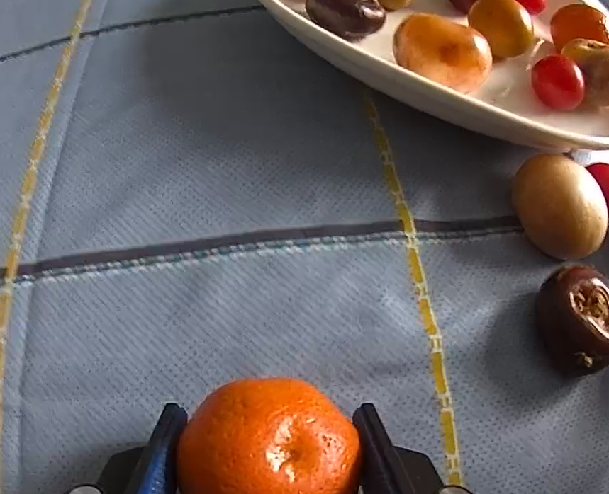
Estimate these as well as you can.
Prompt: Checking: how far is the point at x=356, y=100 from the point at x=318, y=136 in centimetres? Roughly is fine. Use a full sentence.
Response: The 3D distance between the point at x=356, y=100 and the point at x=318, y=136 comes to 3 cm.

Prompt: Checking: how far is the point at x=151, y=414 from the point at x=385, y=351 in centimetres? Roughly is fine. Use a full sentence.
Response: The 3D distance between the point at x=151, y=414 and the point at x=385, y=351 comes to 8 cm.

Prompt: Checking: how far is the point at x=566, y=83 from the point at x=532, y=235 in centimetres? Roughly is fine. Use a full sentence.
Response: The 3D distance between the point at x=566, y=83 and the point at x=532, y=235 comes to 9 cm.

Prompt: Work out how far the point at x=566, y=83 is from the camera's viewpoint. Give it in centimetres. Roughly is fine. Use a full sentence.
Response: By my estimate, the point at x=566, y=83 is 18 cm from the camera.

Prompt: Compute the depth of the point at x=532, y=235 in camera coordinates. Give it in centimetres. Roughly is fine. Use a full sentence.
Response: The point at x=532, y=235 is at a depth of 16 cm.

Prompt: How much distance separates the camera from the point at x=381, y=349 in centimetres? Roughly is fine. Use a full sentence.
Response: By my estimate, the point at x=381, y=349 is 14 cm from the camera.

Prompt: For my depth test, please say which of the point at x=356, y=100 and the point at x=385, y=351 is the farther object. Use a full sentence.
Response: Between the point at x=356, y=100 and the point at x=385, y=351, the more distant from the lens is the point at x=356, y=100.

